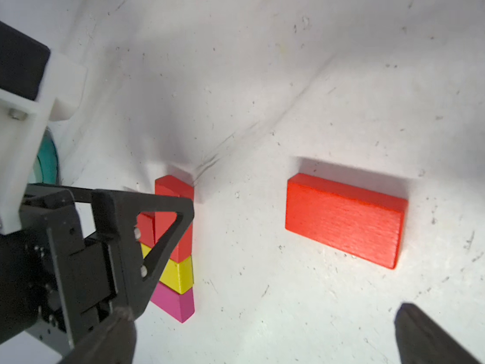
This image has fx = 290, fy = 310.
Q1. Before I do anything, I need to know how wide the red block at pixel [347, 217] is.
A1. It measures about 30 millimeters.

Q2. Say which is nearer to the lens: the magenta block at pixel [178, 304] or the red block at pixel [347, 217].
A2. The red block is closer to the camera.

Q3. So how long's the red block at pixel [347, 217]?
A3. Around 58 millimeters, longest side.

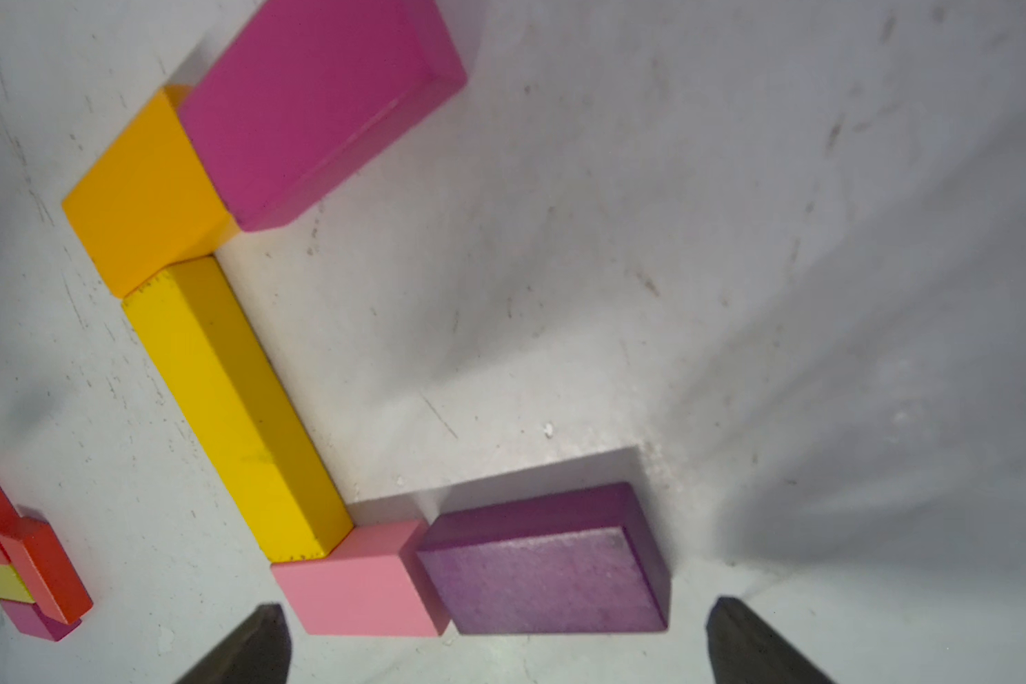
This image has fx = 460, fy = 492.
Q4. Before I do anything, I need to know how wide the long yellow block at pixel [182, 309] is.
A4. It measures about 31 millimeters.

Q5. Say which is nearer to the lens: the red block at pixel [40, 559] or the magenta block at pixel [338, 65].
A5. The magenta block is closer to the camera.

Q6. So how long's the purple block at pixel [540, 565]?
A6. Around 60 millimeters, longest side.

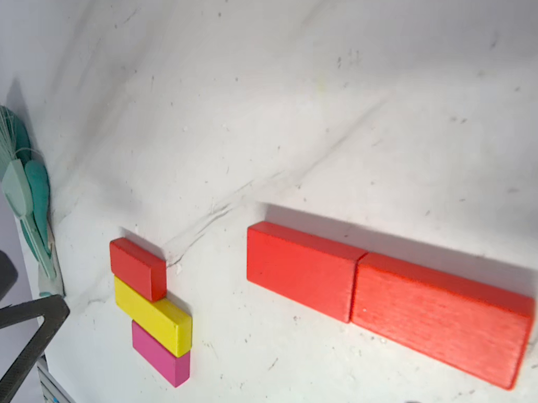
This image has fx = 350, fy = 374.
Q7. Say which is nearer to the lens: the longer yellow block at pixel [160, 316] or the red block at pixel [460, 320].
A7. The red block is closer to the camera.

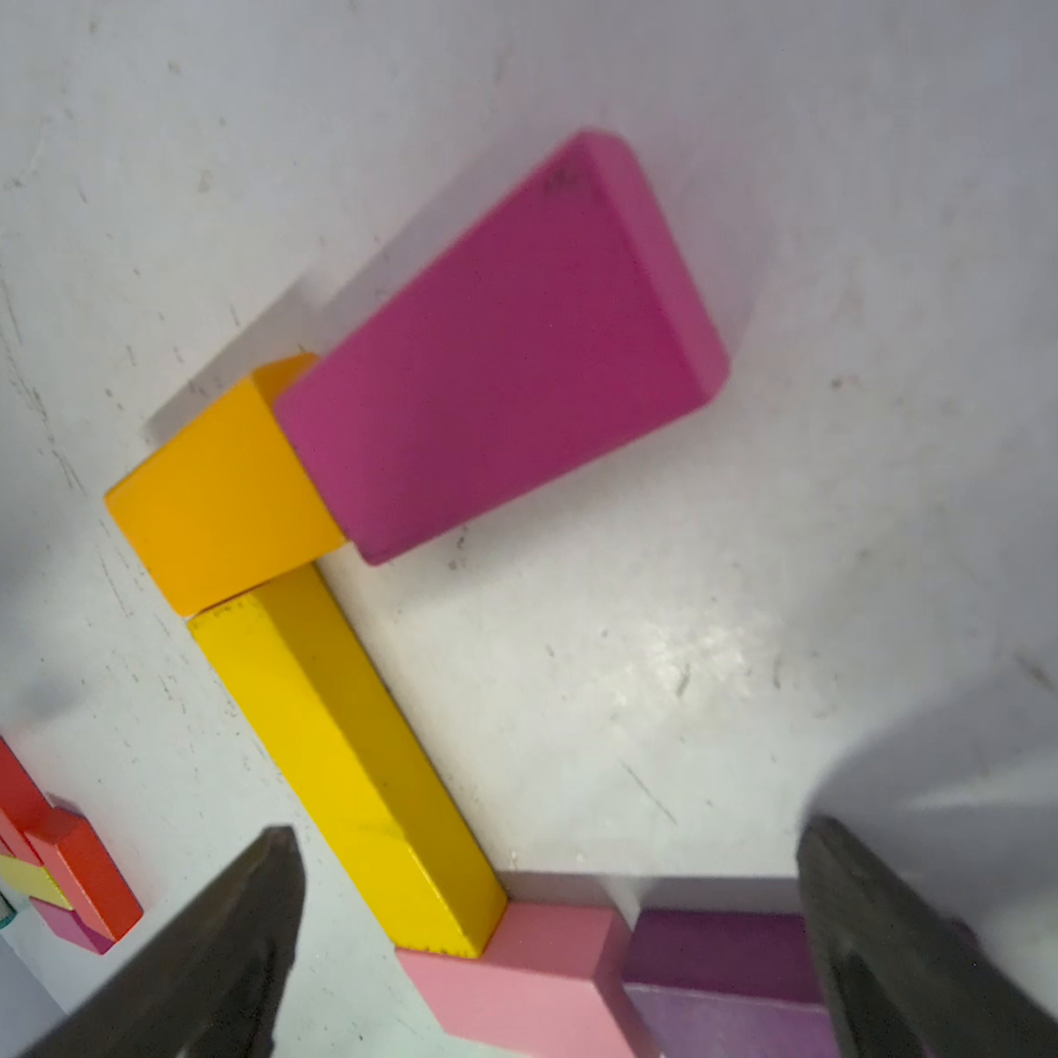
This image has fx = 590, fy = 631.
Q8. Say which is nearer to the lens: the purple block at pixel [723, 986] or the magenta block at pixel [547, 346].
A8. The magenta block is closer to the camera.

